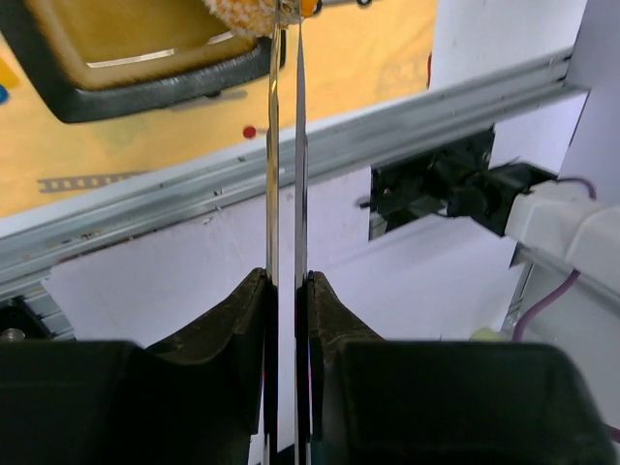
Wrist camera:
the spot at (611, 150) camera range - 58.6 centimeters
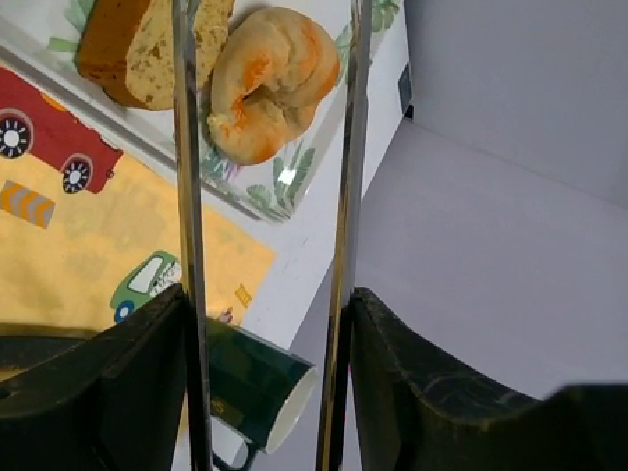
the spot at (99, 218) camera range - 30.9 centimeters
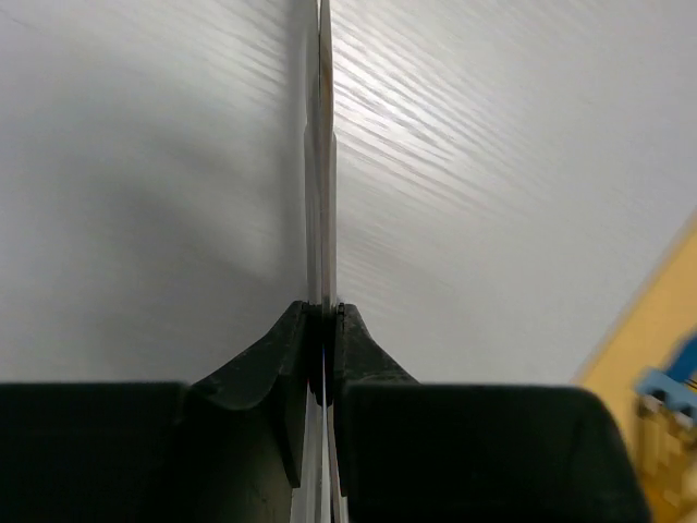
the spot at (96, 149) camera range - 12.8 centimeters
